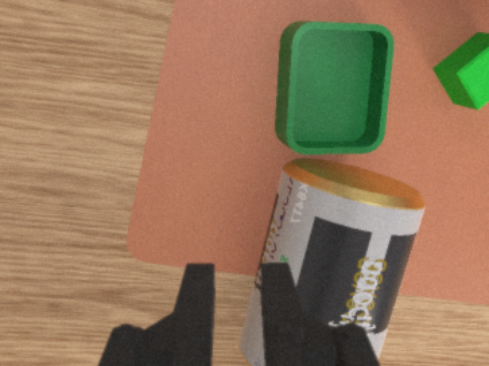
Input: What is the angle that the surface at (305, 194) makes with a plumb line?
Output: 28°
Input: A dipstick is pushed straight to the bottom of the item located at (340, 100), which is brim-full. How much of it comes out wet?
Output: 1.7 cm
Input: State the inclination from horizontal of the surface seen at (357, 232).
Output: 16°
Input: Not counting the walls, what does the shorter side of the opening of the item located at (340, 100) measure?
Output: 4.9 cm
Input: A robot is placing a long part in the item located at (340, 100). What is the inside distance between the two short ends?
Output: 6.1 cm
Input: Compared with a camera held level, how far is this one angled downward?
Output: 68°
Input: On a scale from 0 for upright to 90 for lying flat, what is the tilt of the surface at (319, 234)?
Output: 49°
